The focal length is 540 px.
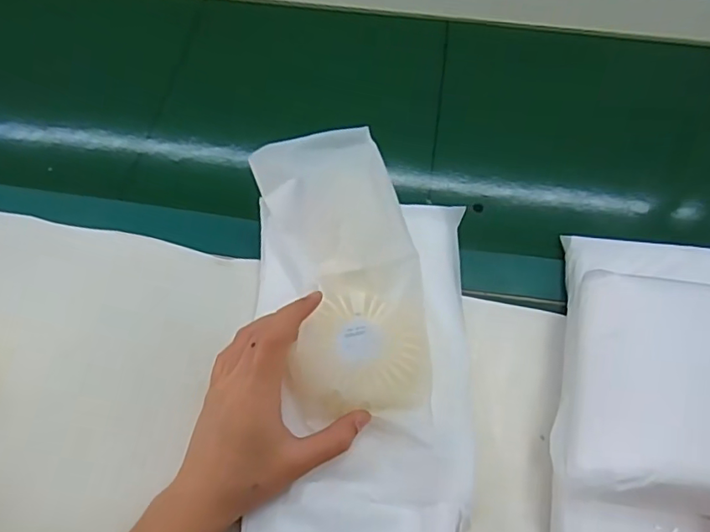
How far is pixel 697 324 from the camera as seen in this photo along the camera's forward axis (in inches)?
13.87

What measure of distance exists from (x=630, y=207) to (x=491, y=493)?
29.5cm

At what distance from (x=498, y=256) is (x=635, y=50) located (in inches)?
33.27

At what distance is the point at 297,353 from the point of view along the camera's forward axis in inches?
13.99

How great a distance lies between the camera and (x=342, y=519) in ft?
1.082

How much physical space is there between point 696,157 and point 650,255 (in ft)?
2.675

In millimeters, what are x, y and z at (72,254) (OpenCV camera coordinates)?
(-241, -9, 461)

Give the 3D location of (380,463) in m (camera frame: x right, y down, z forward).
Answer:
(0.016, 0.127, 0.339)

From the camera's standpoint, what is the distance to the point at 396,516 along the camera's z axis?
32.5cm

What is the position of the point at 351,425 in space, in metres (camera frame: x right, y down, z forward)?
(-0.002, 0.101, 0.338)

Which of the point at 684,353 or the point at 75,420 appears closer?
the point at 684,353

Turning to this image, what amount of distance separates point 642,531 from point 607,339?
11.9cm

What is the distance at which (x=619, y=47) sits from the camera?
1.100 m

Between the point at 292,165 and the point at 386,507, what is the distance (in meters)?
0.241

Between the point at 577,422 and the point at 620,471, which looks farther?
the point at 577,422

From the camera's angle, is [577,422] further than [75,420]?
No

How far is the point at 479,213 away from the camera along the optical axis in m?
0.490

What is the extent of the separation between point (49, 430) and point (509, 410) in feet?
1.231

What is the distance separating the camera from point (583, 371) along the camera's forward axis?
0.359m

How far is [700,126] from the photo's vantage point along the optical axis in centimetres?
106.1

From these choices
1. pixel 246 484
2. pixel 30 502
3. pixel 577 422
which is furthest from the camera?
pixel 30 502

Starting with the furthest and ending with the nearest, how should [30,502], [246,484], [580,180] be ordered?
[580,180]
[30,502]
[246,484]

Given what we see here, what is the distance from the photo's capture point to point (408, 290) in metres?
0.377
